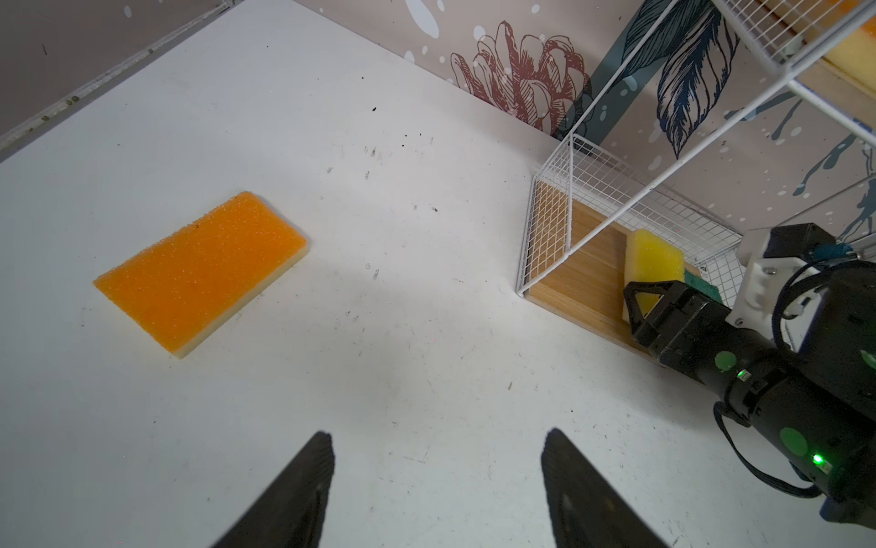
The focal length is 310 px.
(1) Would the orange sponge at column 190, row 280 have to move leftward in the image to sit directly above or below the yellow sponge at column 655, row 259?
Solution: no
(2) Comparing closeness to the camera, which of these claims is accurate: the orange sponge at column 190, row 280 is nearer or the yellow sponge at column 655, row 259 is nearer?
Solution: the orange sponge is nearer
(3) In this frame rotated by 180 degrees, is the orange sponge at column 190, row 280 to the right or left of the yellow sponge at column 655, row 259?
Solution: right
